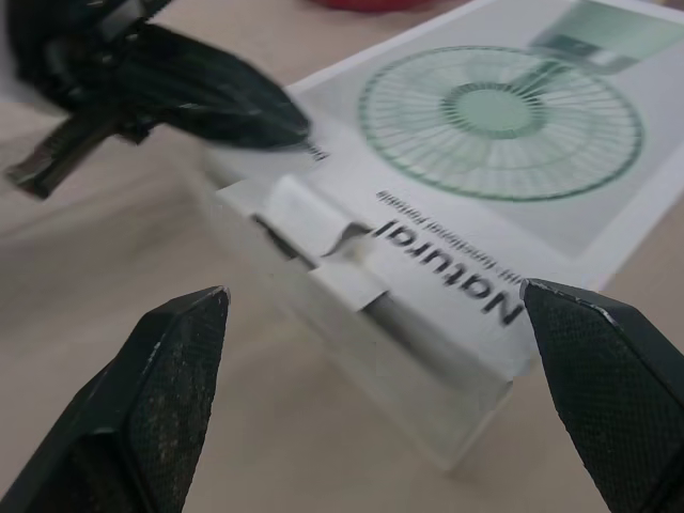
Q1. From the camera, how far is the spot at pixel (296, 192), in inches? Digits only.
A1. 5

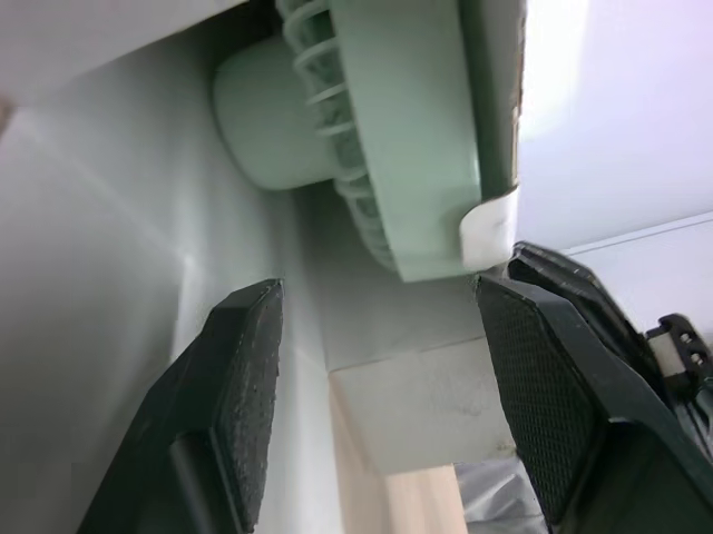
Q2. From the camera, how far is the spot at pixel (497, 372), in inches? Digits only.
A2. 4

